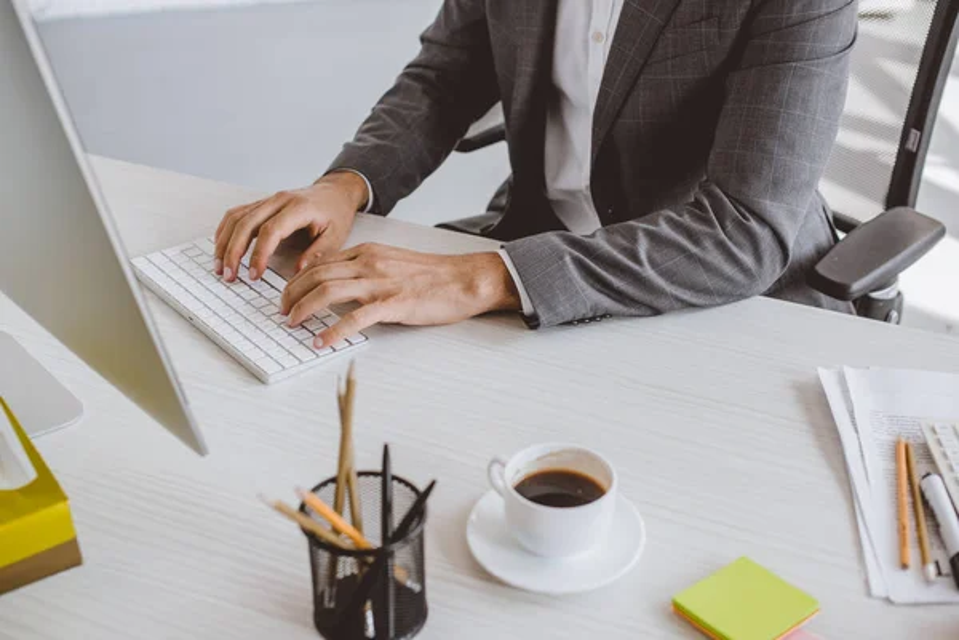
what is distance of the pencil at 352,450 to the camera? 1.20 m
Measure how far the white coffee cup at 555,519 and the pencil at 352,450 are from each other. 0.19 m
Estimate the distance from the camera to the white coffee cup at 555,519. 1.27 m
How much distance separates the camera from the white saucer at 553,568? 1.29 m
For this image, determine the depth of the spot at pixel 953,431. 1.46 m
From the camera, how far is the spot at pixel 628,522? 1.34 m
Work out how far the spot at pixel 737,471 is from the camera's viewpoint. 1.43 m
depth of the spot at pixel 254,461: 1.43 m
